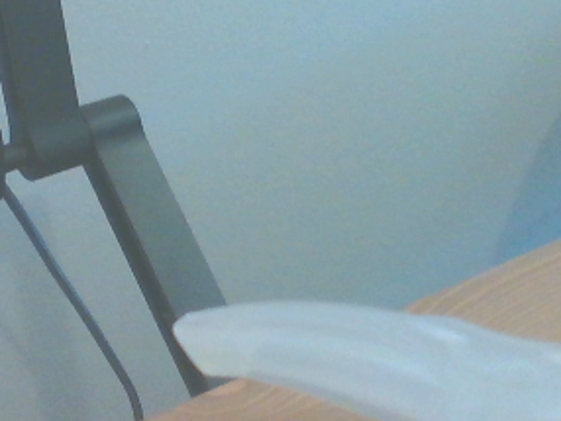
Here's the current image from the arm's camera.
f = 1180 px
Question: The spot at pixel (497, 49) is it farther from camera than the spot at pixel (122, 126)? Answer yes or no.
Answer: Yes.

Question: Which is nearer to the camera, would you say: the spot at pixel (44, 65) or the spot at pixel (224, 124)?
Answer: spot at pixel (44, 65)

